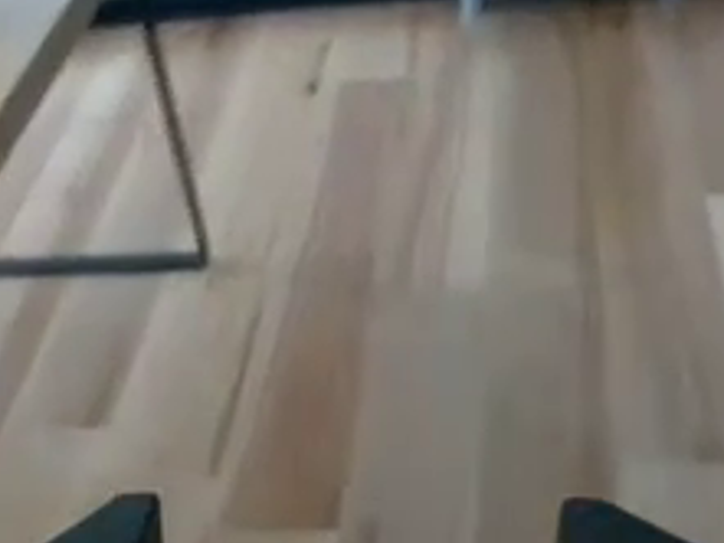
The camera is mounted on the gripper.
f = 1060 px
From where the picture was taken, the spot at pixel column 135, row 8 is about 64 cm away.
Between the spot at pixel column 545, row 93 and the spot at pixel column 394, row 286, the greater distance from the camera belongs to the spot at pixel column 545, row 93.
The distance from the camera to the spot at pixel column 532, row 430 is 36 cm.
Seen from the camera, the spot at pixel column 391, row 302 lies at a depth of 42 cm.
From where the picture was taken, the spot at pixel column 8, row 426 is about 39 cm away.
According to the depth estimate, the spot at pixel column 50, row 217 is 49 cm from the camera.
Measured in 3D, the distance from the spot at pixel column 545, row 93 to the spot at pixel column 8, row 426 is 29 cm.
